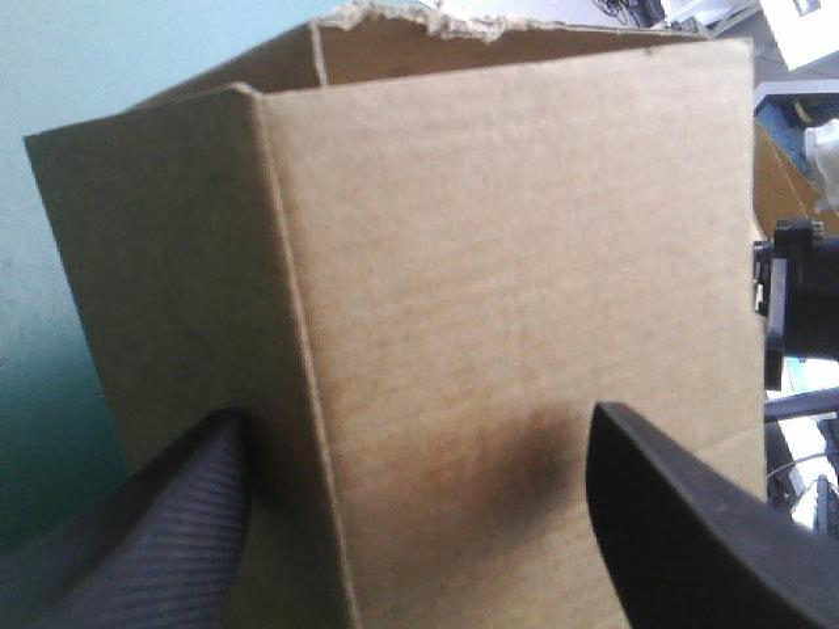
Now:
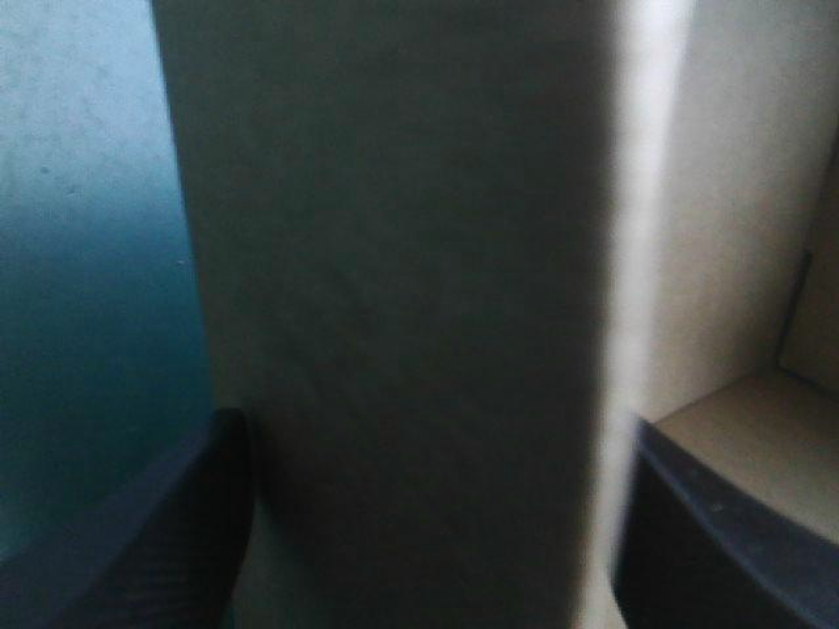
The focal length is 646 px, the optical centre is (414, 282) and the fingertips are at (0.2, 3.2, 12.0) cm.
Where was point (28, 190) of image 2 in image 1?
out of view
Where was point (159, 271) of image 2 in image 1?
[87, 408]
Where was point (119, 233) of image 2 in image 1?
[47, 386]
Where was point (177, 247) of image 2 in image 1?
[98, 384]
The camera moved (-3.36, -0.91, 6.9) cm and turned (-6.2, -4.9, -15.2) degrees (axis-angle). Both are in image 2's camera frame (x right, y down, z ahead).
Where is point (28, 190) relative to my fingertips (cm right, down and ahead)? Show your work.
Match in image 1: out of view, so can't triangulate
Depth ≈ 22.7 cm
Right of the camera ≈ -13.4 cm
Down from the camera ≈ -3.2 cm
Offset = (right, down, depth) - fingertips = (-13.4, -3.2, 22.7) - (0.2, 3.2, 12.0) = (-13.6, -6.4, 10.7) cm
Is that point where the fingertips would close? no
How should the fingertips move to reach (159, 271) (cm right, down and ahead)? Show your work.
Match in image 1: (87, 408)
Lens distortion: small, but the point shifts too little to triangulate reliably
Depth ≈ 25.6 cm
Right of the camera = (x - centre x) × depth / focal length = (159 - 414) × 25.6 / 646 = -10.1 cm
Down from the camera = (y - centre y) × depth / focal length = (271 - 282) × 25.6 / 646 = -0.4 cm
Offset = (right, down, depth) - fingertips = (-10.1, -0.4, 25.6) - (0.2, 3.2, 12.0) = (-10.3, -3.6, 13.6) cm
Is that point where the fingertips would close? no
